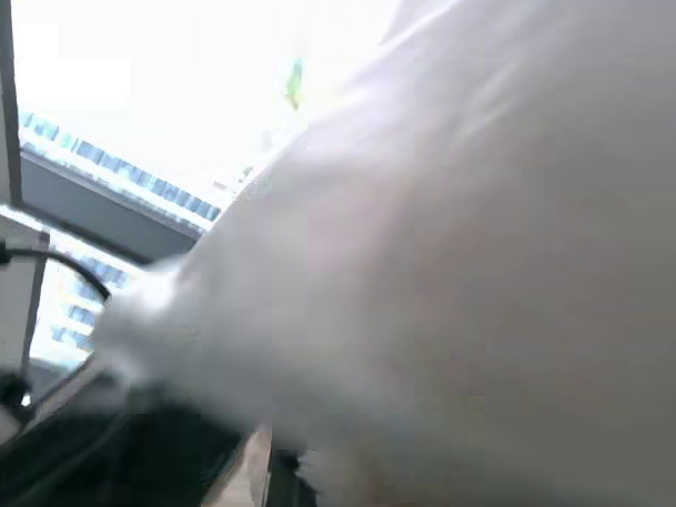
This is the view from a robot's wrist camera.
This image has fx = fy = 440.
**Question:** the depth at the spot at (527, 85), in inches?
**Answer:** 2.8 inches

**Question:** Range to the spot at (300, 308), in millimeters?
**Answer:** 65 millimeters

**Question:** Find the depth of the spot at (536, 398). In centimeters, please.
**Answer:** 5.4 centimeters

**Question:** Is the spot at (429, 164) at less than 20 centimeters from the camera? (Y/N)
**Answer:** Y

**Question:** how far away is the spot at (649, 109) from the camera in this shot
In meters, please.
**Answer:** 0.065 meters

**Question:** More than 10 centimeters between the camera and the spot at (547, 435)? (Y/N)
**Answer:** N

